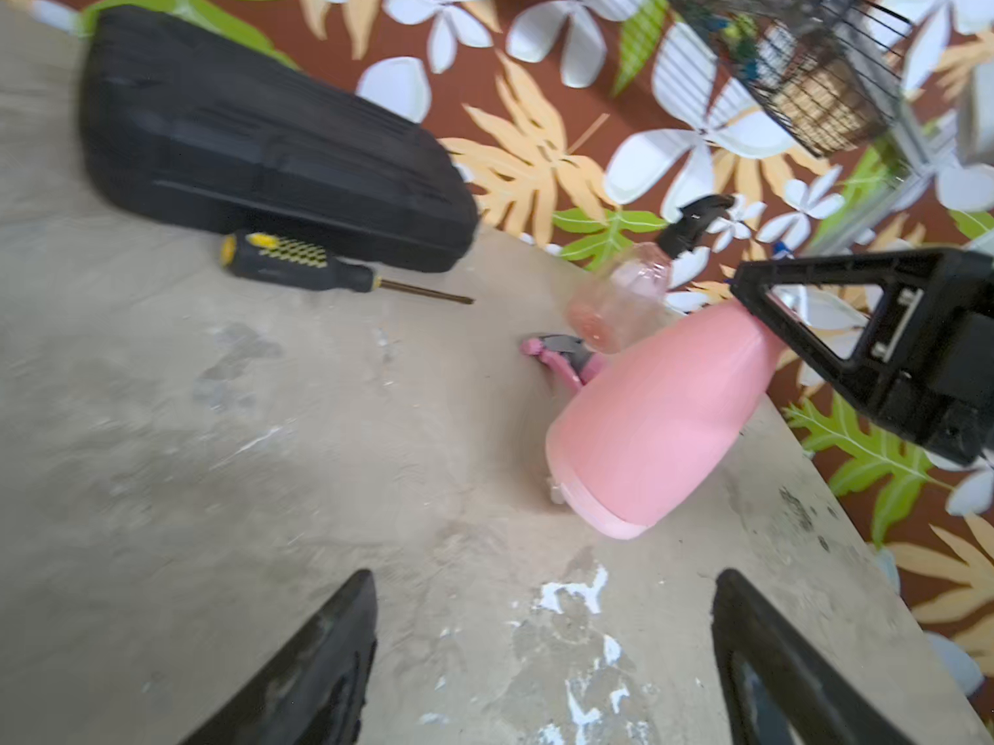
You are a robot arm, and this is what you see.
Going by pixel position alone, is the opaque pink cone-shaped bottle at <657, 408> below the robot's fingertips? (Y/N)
N.
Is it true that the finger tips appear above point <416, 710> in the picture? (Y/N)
Y.
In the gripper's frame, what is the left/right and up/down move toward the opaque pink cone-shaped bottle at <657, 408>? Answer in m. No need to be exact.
0.06 m right / 0.04 m down.
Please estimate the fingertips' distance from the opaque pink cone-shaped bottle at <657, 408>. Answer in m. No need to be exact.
0.14 m.
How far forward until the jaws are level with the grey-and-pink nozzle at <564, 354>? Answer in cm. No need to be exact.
31 cm.
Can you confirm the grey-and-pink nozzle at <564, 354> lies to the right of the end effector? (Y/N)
Y.
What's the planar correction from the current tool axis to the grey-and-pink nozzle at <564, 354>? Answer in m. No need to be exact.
0.02 m right / 0.11 m down.
